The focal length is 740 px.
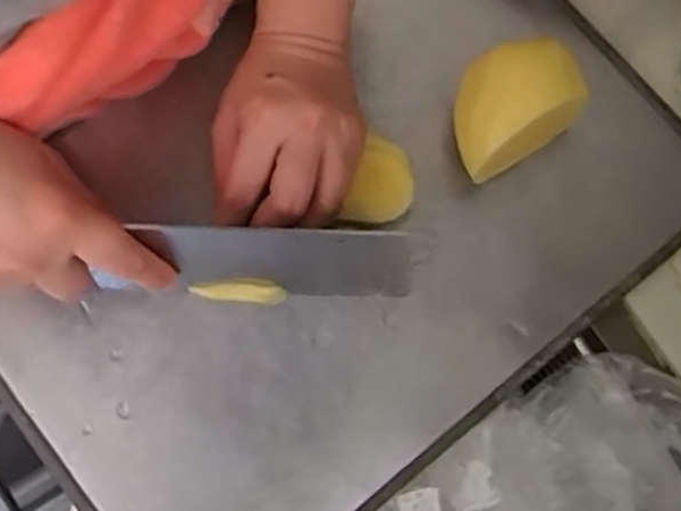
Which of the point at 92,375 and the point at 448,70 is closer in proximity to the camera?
the point at 92,375

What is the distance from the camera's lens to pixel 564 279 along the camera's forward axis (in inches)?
17.34

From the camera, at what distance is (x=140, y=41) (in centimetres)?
37.3

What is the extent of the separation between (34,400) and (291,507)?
0.156m

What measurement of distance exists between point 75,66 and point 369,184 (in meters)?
0.175

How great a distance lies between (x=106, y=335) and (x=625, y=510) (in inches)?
12.37

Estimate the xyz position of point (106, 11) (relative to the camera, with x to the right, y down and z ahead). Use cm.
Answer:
(-11.0, -11.4, 35.3)

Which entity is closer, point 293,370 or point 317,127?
point 317,127

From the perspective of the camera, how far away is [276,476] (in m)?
0.415

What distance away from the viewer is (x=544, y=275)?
1.451ft

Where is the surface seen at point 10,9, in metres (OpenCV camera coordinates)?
(-0.134, -0.100, 0.308)

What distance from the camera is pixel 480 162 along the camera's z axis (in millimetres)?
428

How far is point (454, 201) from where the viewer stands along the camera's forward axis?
0.454m

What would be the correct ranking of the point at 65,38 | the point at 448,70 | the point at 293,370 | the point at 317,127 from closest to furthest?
1. the point at 65,38
2. the point at 317,127
3. the point at 293,370
4. the point at 448,70

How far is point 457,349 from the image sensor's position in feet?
1.423

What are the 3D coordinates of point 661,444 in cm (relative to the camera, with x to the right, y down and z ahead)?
(18.9, 11.2, 43.2)

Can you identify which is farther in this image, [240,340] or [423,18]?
[423,18]

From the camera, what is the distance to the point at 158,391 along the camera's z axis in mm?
428

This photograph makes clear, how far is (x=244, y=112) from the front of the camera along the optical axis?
0.400 meters

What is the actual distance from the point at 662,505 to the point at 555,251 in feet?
0.513

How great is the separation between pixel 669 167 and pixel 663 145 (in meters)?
0.014

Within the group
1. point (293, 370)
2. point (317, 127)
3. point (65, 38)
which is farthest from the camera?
point (293, 370)

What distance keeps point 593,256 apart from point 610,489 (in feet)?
0.446
